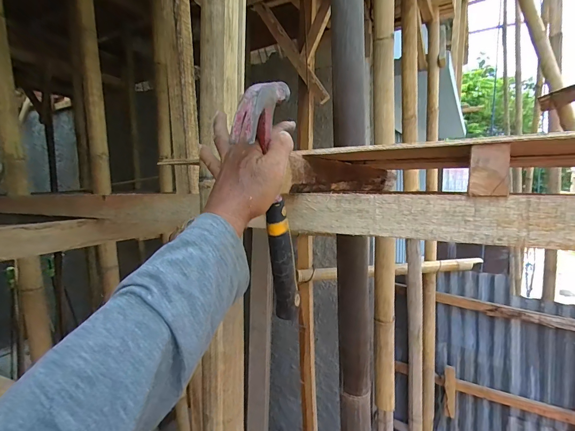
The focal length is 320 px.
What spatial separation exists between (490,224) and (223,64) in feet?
1.349

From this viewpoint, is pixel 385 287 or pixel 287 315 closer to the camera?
pixel 287 315

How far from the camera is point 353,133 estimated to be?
2.797 feet

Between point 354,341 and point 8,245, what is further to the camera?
point 354,341

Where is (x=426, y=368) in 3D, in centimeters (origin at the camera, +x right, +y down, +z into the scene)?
(88.1, 97.6, 205.6)

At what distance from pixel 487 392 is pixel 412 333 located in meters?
0.869

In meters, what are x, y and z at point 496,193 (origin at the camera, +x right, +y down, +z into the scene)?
(0.231, -0.024, 0.357)

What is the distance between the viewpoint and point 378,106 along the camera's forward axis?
118.7 cm

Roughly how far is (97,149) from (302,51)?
1.082 metres

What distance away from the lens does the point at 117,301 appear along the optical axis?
0.237 metres

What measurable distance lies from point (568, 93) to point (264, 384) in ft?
8.037

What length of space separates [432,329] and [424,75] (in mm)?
1604

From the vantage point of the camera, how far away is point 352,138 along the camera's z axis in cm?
85.5

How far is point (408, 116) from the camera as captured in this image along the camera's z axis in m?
1.517

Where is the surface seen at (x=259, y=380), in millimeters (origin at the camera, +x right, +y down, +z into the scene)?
(-207, 1217, 2388)

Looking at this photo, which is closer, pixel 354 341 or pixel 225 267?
pixel 225 267

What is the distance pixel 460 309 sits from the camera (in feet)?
6.743

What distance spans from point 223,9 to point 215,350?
51.5cm

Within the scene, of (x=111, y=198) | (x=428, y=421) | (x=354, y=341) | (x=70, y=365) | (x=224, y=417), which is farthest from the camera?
(x=428, y=421)

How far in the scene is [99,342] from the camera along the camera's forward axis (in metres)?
0.210

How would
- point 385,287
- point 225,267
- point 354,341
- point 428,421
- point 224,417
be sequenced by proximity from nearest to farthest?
point 225,267
point 224,417
point 354,341
point 385,287
point 428,421

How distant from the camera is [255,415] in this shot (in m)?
2.366

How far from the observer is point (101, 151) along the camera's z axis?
146.5 cm
